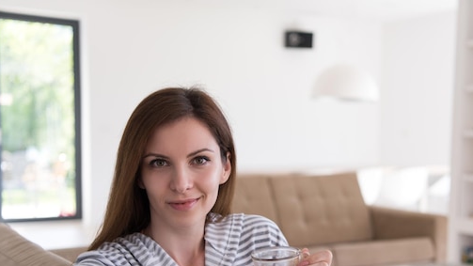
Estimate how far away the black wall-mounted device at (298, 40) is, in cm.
809.4
